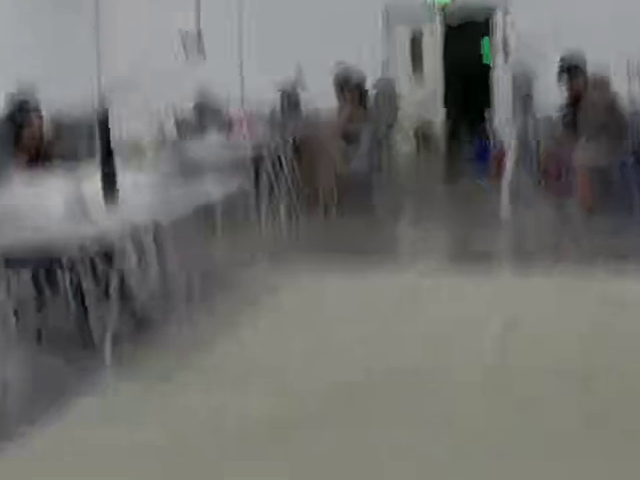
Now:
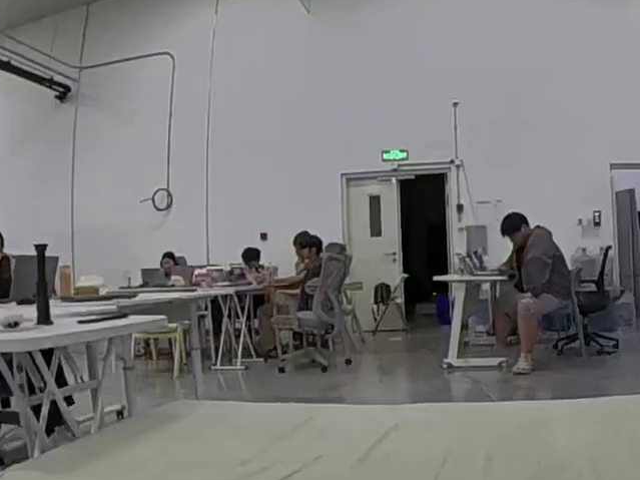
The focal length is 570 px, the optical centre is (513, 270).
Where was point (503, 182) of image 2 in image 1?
[547, 14]
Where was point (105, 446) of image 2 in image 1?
[199, 344]
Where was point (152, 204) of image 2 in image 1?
[183, 50]
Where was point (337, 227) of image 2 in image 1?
[378, 64]
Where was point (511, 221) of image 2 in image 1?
[567, 71]
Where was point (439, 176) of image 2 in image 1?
[484, 16]
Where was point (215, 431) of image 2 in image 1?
[314, 308]
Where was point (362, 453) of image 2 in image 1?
[489, 335]
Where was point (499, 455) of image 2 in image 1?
[635, 341]
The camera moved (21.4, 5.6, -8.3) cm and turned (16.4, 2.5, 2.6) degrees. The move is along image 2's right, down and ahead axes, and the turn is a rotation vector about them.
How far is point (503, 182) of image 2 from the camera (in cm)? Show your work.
Match in image 1: (547, 14)
Lens distortion: too large to triangulate
Depth ≈ 717.7 cm
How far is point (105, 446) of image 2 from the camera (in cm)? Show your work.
Match in image 1: (199, 344)
Lens distortion: too large to triangulate
Depth ≈ 97.1 cm
